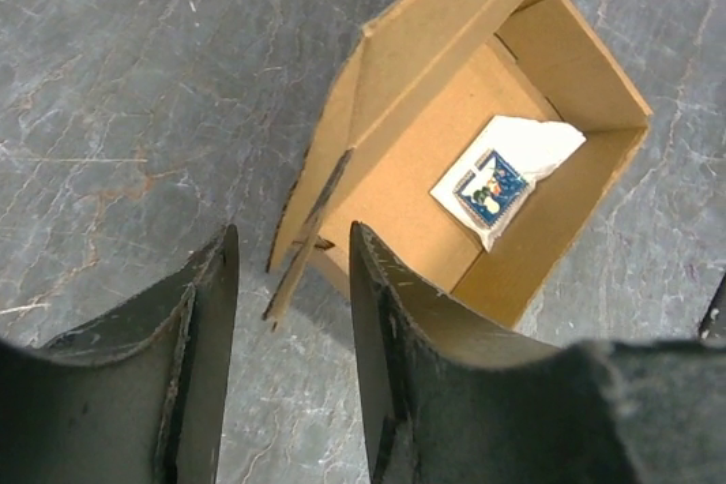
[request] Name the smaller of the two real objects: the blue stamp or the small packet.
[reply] the blue stamp
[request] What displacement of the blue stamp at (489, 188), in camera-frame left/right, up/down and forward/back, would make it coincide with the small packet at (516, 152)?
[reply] 1.9 cm to the right, 2.1 cm up, 0.9 cm forward
